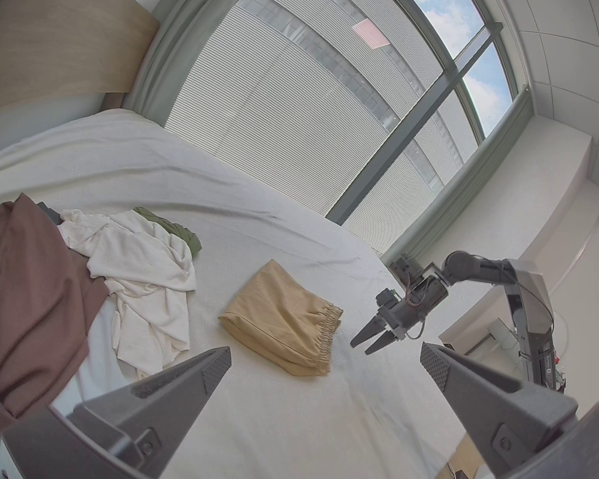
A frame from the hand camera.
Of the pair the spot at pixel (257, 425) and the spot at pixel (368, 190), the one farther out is the spot at pixel (368, 190).
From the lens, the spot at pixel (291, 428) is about 24.2 cm away.
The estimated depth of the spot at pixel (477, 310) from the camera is 149.4 cm.
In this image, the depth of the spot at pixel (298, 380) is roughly 33.0 cm.
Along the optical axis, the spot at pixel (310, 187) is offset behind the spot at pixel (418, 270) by 110.3 cm.
